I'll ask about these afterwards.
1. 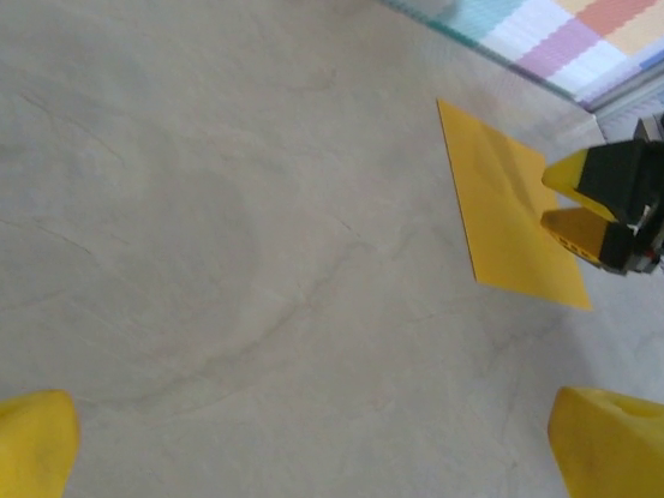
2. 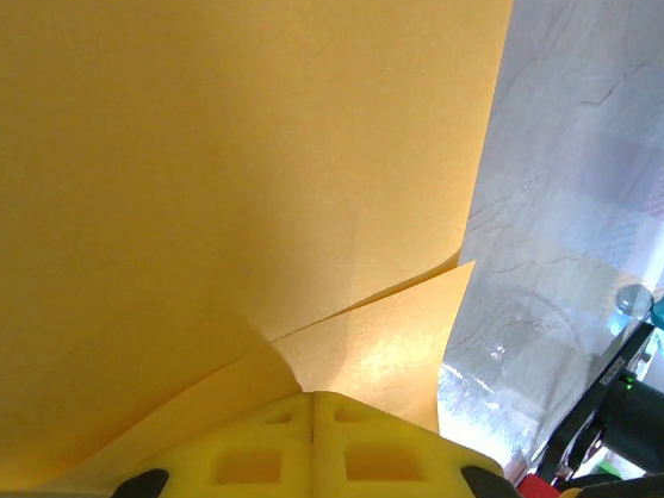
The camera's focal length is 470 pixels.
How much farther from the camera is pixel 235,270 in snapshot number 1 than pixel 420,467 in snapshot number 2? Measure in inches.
7.2
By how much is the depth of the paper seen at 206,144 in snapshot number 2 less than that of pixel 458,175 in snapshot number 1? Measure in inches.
14.8
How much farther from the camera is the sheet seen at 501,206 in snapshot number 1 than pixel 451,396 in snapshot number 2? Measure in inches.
12.1
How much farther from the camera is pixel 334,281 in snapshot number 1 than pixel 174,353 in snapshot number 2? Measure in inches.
8.9
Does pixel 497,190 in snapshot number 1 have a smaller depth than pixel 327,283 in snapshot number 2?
no
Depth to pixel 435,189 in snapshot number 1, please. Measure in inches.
15.7
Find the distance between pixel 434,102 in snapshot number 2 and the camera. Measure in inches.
3.3
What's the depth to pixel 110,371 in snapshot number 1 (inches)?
7.6
